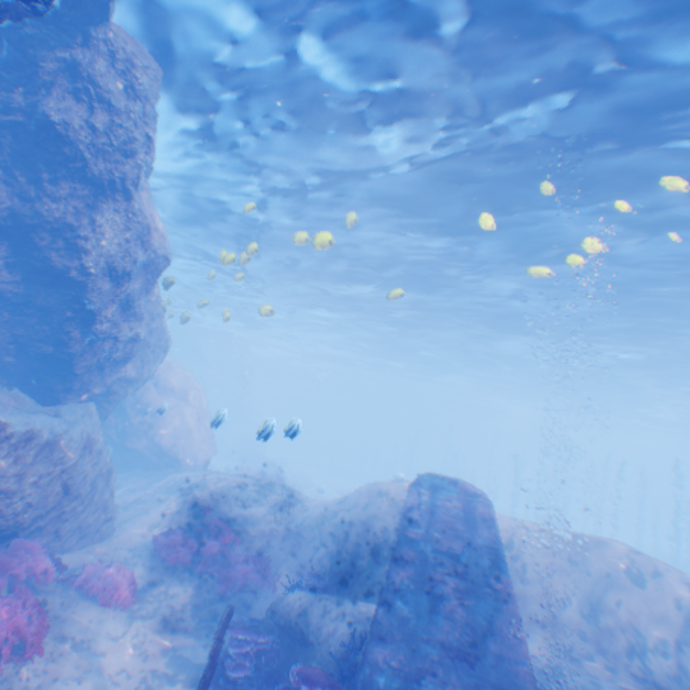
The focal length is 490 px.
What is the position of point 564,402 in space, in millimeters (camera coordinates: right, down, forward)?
(23144, 5890, 55482)

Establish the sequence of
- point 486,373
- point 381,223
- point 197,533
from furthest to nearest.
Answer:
point 486,373 > point 381,223 > point 197,533

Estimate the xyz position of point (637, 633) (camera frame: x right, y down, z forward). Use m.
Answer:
(5.34, 5.29, 10.03)

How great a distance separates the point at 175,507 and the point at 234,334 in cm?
3838

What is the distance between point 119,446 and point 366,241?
46.5 feet

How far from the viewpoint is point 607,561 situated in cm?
1131

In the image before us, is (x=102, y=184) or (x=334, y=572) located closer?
(x=102, y=184)

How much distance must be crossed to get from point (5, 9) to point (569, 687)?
45.0 ft

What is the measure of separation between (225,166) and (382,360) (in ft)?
119

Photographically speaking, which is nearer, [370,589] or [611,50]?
[611,50]

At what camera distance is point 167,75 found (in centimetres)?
1232

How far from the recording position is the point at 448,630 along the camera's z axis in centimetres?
845

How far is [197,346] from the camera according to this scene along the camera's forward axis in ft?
165

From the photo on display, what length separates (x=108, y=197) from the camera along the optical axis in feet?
36.9

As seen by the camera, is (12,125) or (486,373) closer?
(12,125)

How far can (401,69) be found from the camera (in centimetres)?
1109

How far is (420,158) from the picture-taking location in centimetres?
1452

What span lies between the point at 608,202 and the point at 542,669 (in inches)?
496

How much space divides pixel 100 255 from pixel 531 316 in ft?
75.7

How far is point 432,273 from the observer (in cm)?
2390

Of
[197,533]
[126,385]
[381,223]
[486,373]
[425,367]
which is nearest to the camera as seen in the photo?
[197,533]

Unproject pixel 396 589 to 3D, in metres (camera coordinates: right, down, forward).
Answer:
(0.85, 4.29, 9.05)

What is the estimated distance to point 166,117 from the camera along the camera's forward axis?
14.3 metres
